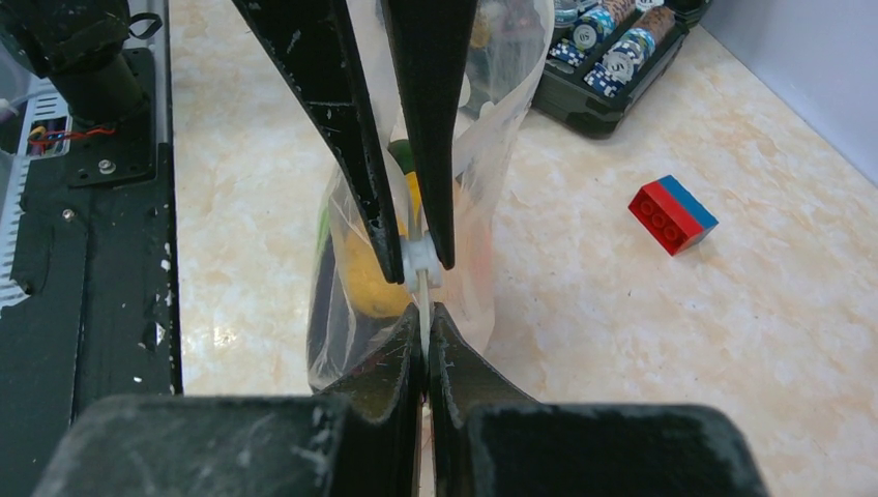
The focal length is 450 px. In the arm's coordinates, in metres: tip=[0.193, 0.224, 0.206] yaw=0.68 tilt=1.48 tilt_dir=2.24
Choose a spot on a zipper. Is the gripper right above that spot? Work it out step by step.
Zipper: pixel (418, 259)
Where the gripper would land: (427, 313)
Error right in the picture ≈ -0.006 m
Error up in the picture ≈ -0.006 m, ignoring height (the point only appears above the landing spot because of the viewpoint)
Picture right, in the arm's axes = (cos(yaw), sin(yaw)) = (cos(0.68), sin(0.68)) = (0.778, 0.629)
Picture up, in the arm's axes = (-sin(yaw), cos(yaw)) = (-0.629, 0.778)
Move = error right × picture right + error up × picture up = -0.006 × (0.778, 0.629) + (-0.006) × (-0.629, 0.778) = (-0.001, -0.008) m
Target = tip + move = (0.193, 0.224) + (-0.001, -0.008) = (0.192, 0.216) m
Distance to move = √((-0.001)² + (-0.008)²) = 0.008 m
Lined up (within 0.02 m)? 0.008 < 0.02, so yes
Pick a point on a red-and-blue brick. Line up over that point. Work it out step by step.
Red-and-blue brick: pixel (674, 215)
Where the gripper would land: (427, 313)
Error right in the picture ≈ 0.232 m
Error up in the picture ≈ 0.184 m
Picture right, in the arm's axes = (cos(yaw), sin(yaw)) = (cos(0.68), sin(0.68)) = (0.778, 0.629)
Picture up, in the arm's axes = (-sin(yaw), cos(yaw)) = (-0.629, 0.778)
Move = error right × picture right + error up × picture up = 0.232 × (0.778, 0.629) + 0.184 × (-0.629, 0.778) = (0.065, 0.289) m
Target = tip + move = (0.193, 0.224) + (0.065, 0.289) = (0.258, 0.513) m
Distance to move = √(0.065² + 0.289²) = 0.296 m
Lined up already (within 0.02 m)? 0.296 ≥ 0.02, so no
